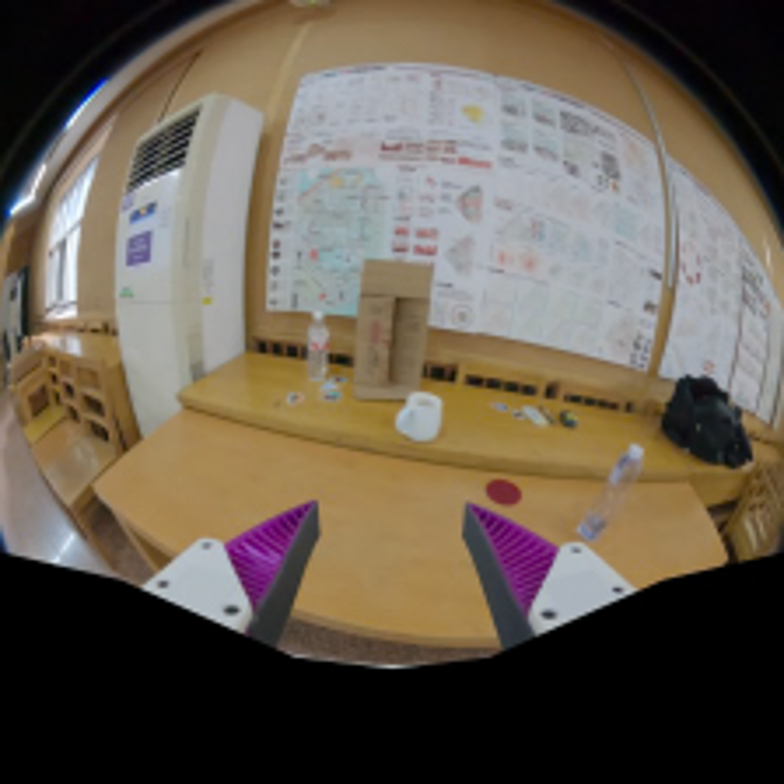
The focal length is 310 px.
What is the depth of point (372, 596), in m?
0.40
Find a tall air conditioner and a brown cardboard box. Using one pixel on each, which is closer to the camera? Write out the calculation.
Tall air conditioner: pixel (183, 215), depth ~ 64.5 cm
Brown cardboard box: pixel (397, 295), depth ~ 89.0 cm
Comparison: 64.5 < 89.0
Closer: tall air conditioner
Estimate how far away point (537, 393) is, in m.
1.10
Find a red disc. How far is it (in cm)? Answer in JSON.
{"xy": [498, 491], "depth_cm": 66.4}
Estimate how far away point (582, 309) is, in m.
0.97
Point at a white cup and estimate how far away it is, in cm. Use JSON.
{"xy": [421, 418], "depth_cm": 70.3}
